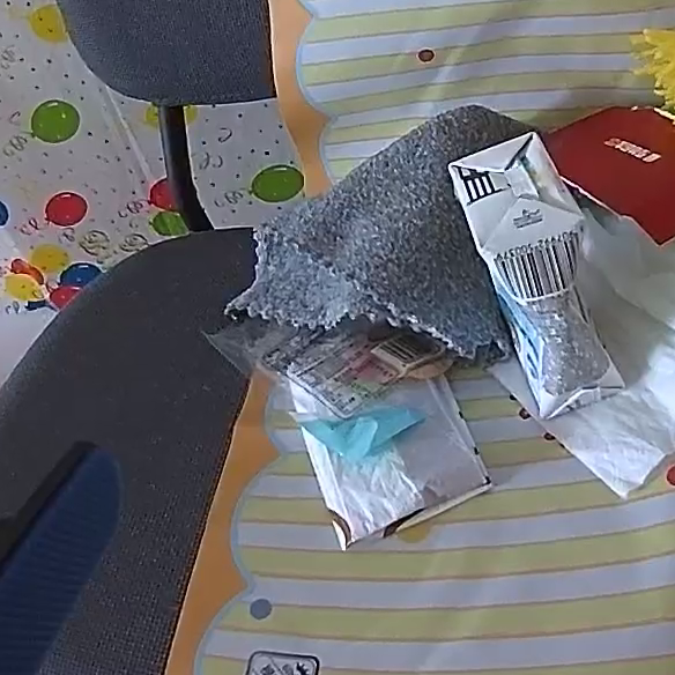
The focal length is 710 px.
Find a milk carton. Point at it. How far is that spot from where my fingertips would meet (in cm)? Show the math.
Where the fingertips would meet: at (402, 437), depth ≈ 13.1 cm
Milk carton: at (541, 275), depth ≈ 25.1 cm
Forward = object depth - fingertip depth = 25.1 - 13.1 = 12.0 cm
Right of the fingertips ≈ 4.9 cm
Down from the fingertips ≈ -2.6 cm
Total distance = √(forward² + right² + down²) = √(12.0² + 4.9² + (-2.6)²) = 13.2 cm
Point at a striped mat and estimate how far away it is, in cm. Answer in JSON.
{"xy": [501, 642], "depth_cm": 23.4}
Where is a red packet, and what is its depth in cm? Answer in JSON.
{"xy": [638, 160], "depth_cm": 34.4}
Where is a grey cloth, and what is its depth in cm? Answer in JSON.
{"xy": [394, 231], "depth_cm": 36.0}
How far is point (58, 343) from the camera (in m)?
0.414
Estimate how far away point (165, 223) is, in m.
0.720
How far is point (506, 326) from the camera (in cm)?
34.4
